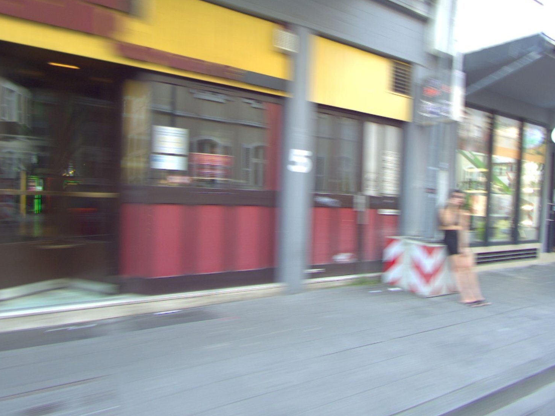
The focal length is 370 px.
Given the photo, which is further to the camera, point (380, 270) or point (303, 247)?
point (380, 270)

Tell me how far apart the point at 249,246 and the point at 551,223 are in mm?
8532

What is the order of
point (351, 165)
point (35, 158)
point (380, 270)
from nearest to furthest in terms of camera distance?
point (380, 270), point (351, 165), point (35, 158)

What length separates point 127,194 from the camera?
14.1 feet

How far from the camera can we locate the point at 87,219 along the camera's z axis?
6379 millimetres

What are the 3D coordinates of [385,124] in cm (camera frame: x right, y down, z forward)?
(183, -135, 635)

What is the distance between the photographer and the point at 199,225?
15.3ft

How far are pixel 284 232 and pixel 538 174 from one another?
23.9 ft

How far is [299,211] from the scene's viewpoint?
523 cm

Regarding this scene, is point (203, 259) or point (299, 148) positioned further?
point (299, 148)

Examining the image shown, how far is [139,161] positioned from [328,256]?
3056mm

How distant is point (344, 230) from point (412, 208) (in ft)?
4.51

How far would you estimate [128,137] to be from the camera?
14.0 ft

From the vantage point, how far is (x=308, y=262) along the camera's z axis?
560 centimetres

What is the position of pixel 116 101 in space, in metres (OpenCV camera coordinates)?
(-2.28, -1.45, 5.24)

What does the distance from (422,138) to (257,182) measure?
305cm

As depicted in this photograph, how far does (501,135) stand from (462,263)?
3884mm

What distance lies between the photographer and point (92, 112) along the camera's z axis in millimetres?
5386

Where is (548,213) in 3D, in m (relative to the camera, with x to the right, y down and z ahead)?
(6.59, 0.14, 9.14)

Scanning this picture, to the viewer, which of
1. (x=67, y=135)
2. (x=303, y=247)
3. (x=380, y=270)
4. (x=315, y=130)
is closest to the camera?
(x=67, y=135)

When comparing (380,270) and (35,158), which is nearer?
(380,270)

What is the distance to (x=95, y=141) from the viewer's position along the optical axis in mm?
5445

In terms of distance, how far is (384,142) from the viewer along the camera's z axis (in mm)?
6325
